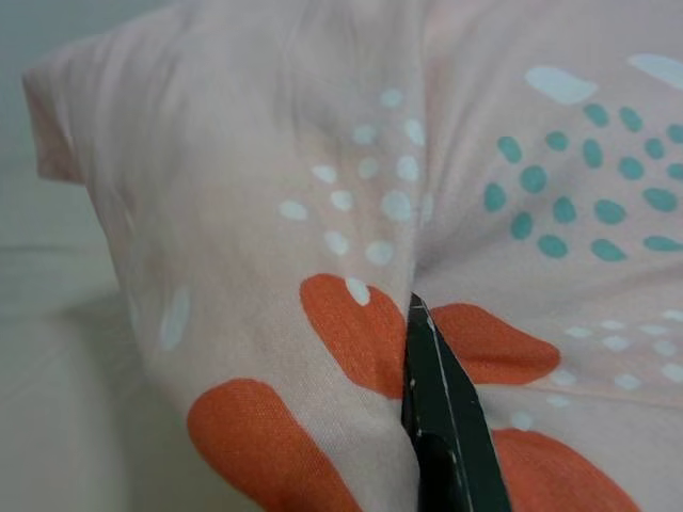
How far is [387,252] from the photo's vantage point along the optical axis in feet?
0.304

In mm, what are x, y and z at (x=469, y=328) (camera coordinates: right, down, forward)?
(29, 17, 102)

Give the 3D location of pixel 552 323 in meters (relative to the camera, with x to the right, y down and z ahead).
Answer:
(0.050, 0.016, 0.105)

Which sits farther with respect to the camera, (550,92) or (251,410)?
(550,92)

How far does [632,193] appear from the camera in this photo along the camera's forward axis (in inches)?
4.55

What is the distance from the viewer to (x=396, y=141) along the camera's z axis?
10.7cm

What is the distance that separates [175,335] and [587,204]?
0.106m

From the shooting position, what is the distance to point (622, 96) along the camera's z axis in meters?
0.121

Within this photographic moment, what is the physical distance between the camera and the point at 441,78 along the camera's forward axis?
121 millimetres

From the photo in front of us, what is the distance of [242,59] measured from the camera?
126 millimetres

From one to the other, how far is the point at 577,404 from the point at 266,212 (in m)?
0.078

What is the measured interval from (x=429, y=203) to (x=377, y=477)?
0.219 feet

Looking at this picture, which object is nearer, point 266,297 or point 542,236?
point 266,297

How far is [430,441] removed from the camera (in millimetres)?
66

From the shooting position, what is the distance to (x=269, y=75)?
0.122m

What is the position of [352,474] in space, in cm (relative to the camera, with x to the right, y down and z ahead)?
(0.1, 3.3, 6.5)

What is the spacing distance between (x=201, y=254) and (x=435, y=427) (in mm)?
58

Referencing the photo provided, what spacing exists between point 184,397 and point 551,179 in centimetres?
10.1

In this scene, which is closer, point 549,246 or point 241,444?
point 241,444

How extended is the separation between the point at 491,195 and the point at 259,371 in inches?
2.90

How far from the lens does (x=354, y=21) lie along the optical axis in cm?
12.7
